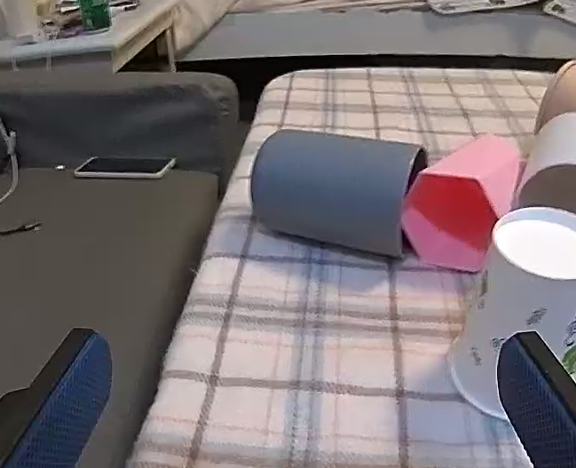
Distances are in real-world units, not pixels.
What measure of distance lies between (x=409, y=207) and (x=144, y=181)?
2.025 feet

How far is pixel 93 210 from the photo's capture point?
79.1cm

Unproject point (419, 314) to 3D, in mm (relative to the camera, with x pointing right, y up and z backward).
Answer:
(73, -46, -297)

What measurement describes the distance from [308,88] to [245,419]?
0.436 metres

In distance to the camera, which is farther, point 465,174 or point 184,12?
point 184,12

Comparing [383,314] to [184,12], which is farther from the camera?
[184,12]

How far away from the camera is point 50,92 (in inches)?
34.12

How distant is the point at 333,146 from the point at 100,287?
1.406ft

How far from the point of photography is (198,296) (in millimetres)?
322

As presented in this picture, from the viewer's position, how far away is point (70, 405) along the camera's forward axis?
0.296 feet

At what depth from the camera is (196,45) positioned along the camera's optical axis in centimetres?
154.3

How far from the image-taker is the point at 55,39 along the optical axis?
1071mm

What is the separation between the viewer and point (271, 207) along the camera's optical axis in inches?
13.41

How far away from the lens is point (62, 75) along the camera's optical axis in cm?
91.8

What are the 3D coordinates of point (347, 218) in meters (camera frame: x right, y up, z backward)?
(0.035, 0.009, -0.320)

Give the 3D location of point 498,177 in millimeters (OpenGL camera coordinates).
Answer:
(127, 33, -311)

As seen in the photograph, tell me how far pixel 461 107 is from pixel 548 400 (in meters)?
0.498

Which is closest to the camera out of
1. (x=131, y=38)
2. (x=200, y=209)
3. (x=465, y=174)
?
(x=465, y=174)

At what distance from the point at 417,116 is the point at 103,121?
58.0 cm

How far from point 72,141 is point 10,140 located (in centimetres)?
12.2

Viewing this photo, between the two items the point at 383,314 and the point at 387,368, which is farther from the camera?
the point at 383,314

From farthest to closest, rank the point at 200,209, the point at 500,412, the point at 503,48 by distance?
the point at 503,48
the point at 200,209
the point at 500,412

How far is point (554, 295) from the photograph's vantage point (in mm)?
197
